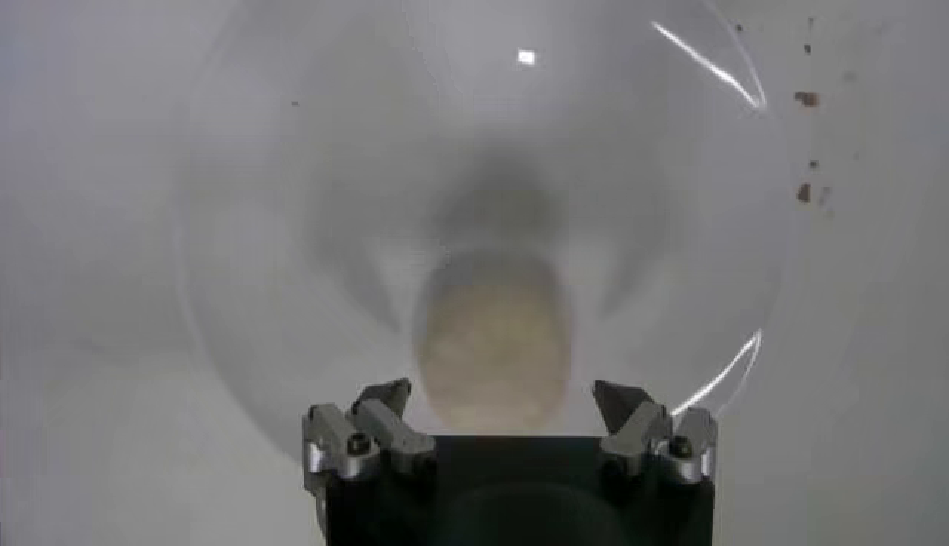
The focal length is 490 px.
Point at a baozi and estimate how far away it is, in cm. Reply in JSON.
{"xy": [493, 344], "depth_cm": 26.2}
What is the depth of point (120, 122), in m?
0.25
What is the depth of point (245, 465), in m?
0.26
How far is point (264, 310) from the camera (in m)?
0.25
